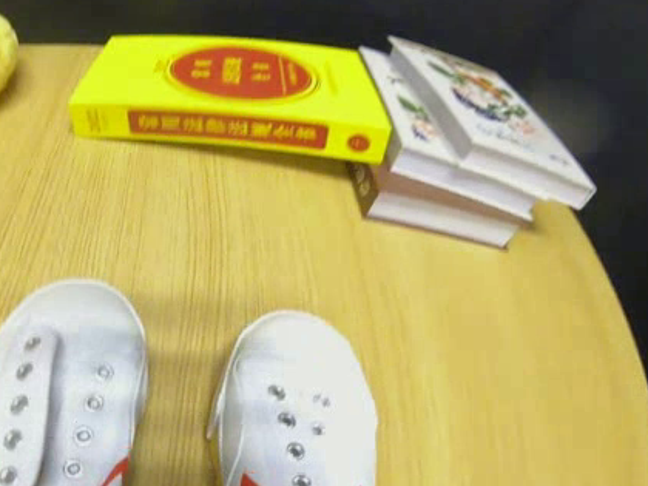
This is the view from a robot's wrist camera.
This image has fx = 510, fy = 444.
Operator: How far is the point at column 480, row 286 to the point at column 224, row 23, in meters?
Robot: 0.486 meters
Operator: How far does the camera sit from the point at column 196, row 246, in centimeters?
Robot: 35.2 centimeters
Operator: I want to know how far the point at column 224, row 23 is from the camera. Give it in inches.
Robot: 24.6 inches
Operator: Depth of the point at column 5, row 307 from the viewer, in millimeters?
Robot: 266 millimeters
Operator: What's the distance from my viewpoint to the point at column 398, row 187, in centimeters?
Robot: 42.9 centimeters
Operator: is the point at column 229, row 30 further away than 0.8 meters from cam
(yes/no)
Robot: No
